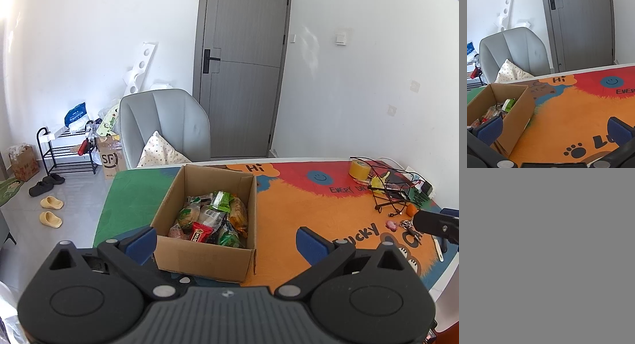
Prompt: I want to know how far point column 603, row 142 is from the camera. In metres, please.
Response: Roughly 0.37 m.

Prompt: distance from point column 477, row 9 to point column 541, row 96 (metres)?
Response: Roughly 1.78 m.

Prompt: Tell me the distance from the viewpoint to point column 541, row 96. In metres, please.
Response: Roughly 0.59 m.

Prompt: For this photo, is point column 621, row 45 or point column 555, row 65 closer to the camera?
Response: Point column 621, row 45.

Prompt: Compute the norm of the vector from point column 478, row 11 to point column 544, row 10. In metres, please.
Response: Roughly 0.84 m.

